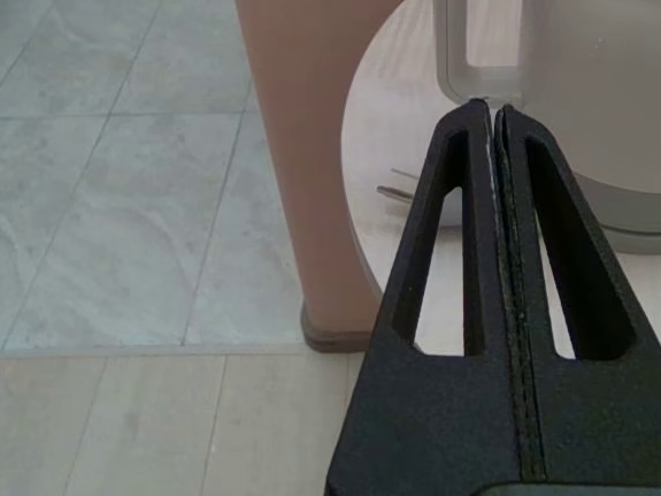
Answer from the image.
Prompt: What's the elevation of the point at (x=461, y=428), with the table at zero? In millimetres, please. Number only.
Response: 233

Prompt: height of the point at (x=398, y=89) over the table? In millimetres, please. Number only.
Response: 0

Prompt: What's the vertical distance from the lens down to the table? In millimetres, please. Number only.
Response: 305

